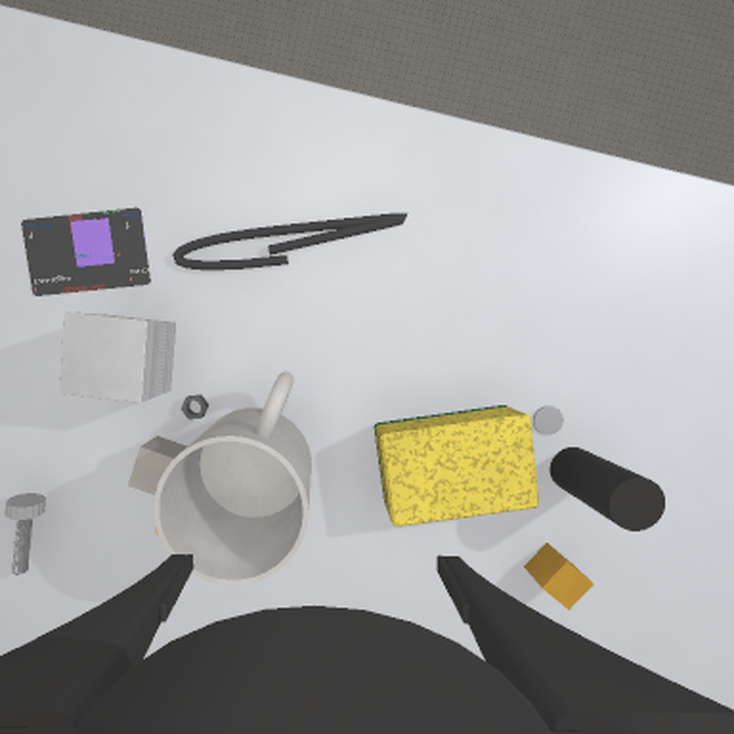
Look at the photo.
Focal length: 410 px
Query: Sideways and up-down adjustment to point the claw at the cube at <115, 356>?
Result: 12.2 cm to the left and 4.5 cm up.
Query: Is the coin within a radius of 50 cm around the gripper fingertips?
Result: Yes.
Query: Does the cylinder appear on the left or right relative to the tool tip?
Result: Right.
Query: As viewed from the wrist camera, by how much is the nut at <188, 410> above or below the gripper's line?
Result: 0.3 cm up.
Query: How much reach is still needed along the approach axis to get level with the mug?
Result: 19.2 cm.
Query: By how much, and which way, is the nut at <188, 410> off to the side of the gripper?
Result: 9.3 cm to the left.
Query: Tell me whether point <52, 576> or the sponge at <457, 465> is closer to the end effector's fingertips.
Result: The sponge at <457, 465>.
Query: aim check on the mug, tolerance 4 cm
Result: No.
